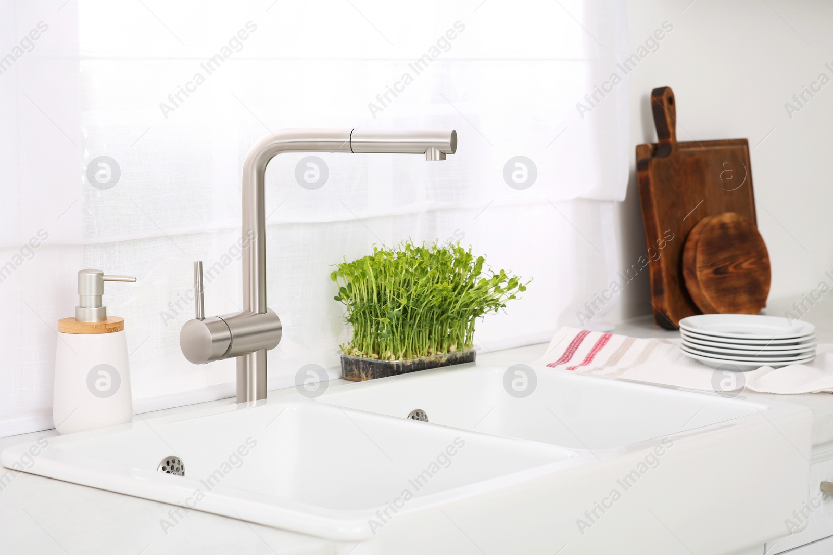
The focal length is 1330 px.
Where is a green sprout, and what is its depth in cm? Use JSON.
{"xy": [418, 299], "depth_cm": 158.9}
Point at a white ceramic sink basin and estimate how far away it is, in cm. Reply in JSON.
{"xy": [545, 408], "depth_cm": 163.6}
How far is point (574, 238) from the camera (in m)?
1.95
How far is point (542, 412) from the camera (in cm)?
163.5
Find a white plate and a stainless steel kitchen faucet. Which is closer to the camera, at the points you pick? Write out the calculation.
White plate: at (749, 349), depth ≈ 167.3 cm
Stainless steel kitchen faucet: at (256, 313), depth ≈ 146.1 cm
Compare the depths: 146.1 < 167.3
Answer: stainless steel kitchen faucet
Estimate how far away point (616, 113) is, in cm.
196.9
